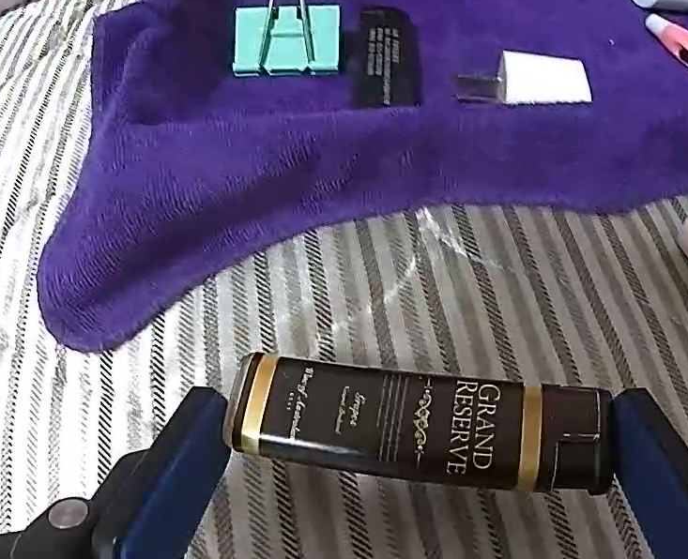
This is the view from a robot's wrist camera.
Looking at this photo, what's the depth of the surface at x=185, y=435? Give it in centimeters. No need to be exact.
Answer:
10
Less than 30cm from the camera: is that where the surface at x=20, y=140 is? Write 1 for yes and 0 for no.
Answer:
1
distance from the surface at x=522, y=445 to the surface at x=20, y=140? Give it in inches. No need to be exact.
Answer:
8
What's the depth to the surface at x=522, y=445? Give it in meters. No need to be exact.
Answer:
0.10
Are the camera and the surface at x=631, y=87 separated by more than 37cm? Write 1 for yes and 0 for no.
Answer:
0
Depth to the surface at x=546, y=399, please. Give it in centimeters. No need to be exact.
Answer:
11
